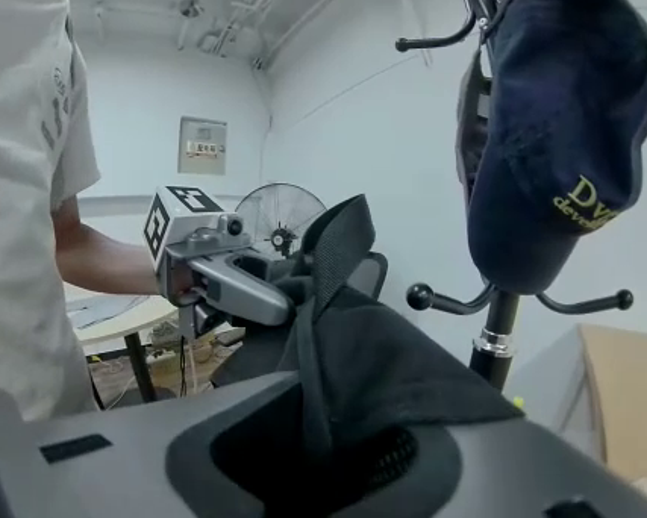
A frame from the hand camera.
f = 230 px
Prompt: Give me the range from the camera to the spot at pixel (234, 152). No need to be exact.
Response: The spot at pixel (234, 152) sits 210 centimetres from the camera.

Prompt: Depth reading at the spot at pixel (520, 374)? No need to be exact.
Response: The distance from the camera to the spot at pixel (520, 374) comes out to 81 centimetres.

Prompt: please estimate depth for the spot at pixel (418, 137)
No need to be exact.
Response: From where the picture was taken, the spot at pixel (418, 137) is about 111 centimetres away.

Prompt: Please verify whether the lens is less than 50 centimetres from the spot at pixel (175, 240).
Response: Yep.

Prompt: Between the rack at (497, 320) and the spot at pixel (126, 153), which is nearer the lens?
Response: The spot at pixel (126, 153) and the rack at (497, 320) differ in depth, and the closer of them is the rack at (497, 320).

